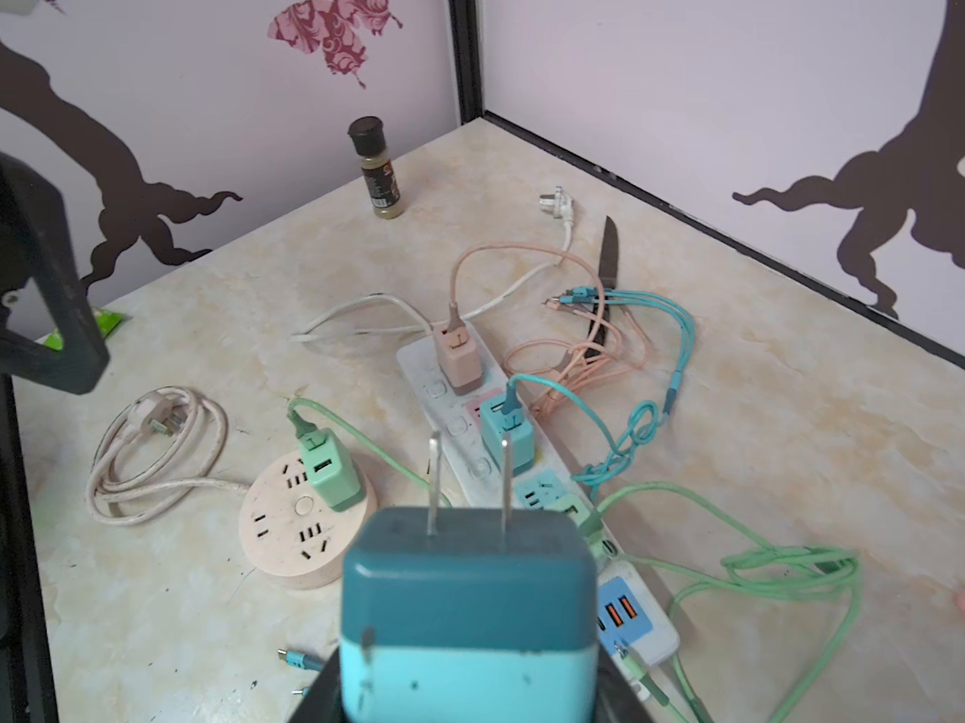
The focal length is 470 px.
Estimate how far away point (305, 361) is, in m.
0.48
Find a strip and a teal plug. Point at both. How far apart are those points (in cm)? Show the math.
Strip: at (453, 426), depth ≈ 38.5 cm
Teal plug: at (468, 615), depth ≈ 7.2 cm
Offset across the image ≈ 1.7 cm
Depth offset = 38.5 − 7.2 = 31.3 cm
Total distance = √(offset across the image² + depth offset²) = √(1.7² + 31.3²) = 31.3 cm
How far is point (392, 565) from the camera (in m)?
0.07
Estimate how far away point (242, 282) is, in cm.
57.2
